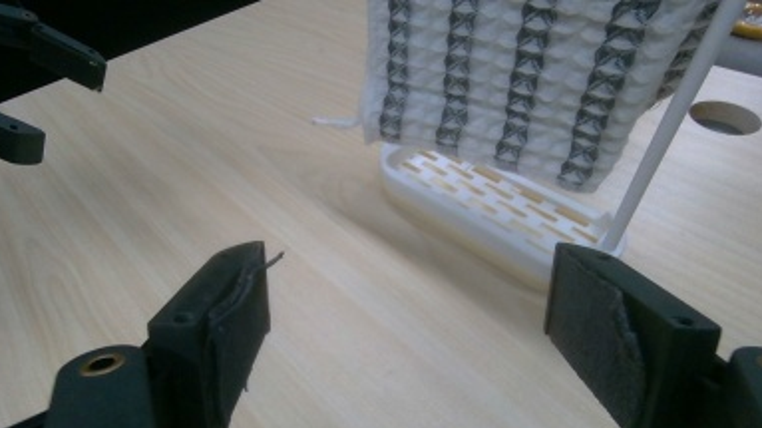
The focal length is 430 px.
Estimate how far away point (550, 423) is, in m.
0.202
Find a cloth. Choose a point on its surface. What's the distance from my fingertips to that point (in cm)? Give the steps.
Where the fingertips would meet: pixel (401, 264), depth ≈ 11.2 cm
Cloth: pixel (512, 84), depth ≈ 20.3 cm
Ahead = object depth − fingertip depth = 20.3 − 11.2 = 9.1 cm
Right of the fingertips ≈ 5.9 cm
Down from the fingertips ≈ -7.9 cm
Total distance = √(ahead² + right² + down²) = √(9.1² + 5.9² + (-7.9)²) = 13.4 cm
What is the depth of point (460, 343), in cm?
23.3
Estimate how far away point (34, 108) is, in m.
0.443
